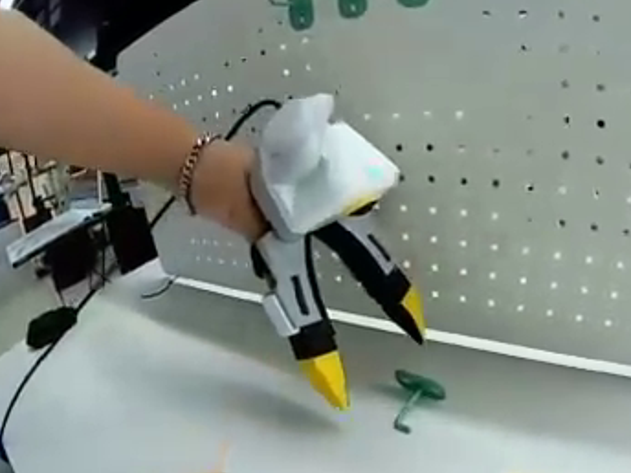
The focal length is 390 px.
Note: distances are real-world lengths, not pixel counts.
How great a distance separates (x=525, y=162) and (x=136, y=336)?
465mm

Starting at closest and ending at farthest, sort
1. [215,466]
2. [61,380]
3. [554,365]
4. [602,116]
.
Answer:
[602,116] < [215,466] < [554,365] < [61,380]

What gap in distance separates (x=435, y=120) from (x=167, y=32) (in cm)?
34.7

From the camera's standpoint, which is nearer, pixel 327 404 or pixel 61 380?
pixel 327 404

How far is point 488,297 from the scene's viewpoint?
11.87 inches

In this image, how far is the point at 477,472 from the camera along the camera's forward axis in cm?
19.9

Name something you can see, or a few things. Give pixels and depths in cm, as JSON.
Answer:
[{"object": "pegboard", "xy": [575, 160], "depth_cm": 22.5}]

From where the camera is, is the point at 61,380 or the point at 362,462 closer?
the point at 362,462

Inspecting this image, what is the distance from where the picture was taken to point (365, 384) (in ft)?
1.001

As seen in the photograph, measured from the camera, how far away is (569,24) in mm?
193

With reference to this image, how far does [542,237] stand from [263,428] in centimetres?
26.2

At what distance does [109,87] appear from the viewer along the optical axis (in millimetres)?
237

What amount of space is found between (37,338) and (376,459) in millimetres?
520

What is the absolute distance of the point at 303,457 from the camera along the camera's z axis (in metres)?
0.241

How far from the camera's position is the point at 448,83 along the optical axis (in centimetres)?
26.2

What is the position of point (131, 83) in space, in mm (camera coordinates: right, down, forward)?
(-267, -229, 486)

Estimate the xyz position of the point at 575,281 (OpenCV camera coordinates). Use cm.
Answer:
(19.9, 2.8, 25.1)

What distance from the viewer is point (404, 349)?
342mm
